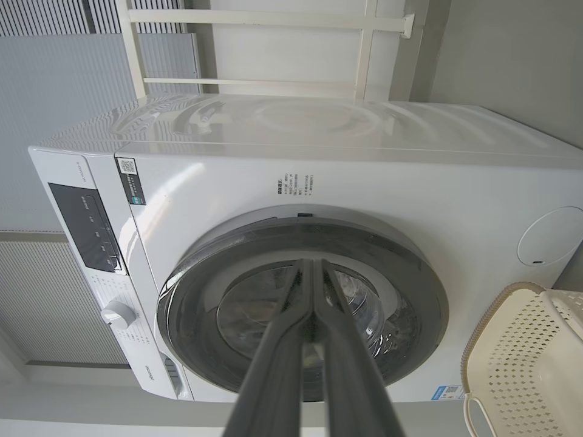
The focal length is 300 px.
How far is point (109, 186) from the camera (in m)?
0.38
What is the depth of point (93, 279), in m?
0.47
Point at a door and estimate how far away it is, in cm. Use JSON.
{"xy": [426, 292], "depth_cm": 40.6}
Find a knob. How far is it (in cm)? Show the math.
Pixel: (118, 314)
Edge pixels: (106, 304), (129, 325)
Apparent size = √((129 − 106)² + (325 − 304)²) = 31 px
Real size ≈ 5.2 cm
Depth = focal length × real size ÷ apparent size = 300 × 5.2 ÷ 31 = 50.3 cm
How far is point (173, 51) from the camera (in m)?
1.00
